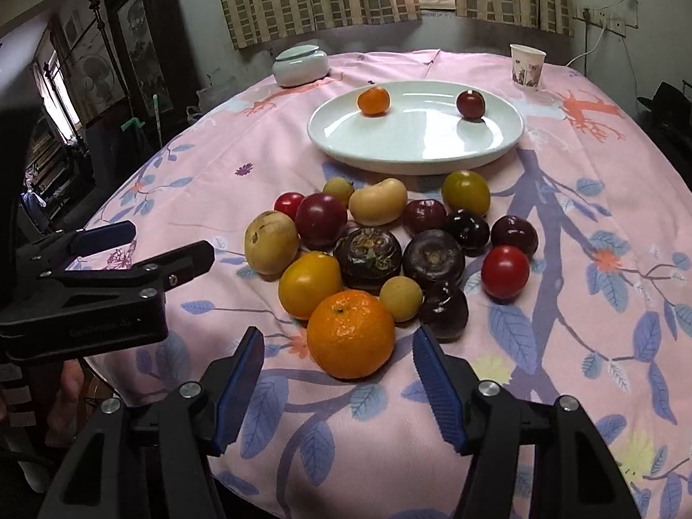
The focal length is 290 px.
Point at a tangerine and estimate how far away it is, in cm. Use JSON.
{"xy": [350, 329], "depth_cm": 13.4}
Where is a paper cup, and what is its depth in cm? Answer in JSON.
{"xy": [528, 61], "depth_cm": 35.5}
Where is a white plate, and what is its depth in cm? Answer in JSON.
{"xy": [421, 136], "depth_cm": 31.1}
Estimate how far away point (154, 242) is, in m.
0.279
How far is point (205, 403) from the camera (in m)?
0.070
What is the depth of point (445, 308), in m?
0.145
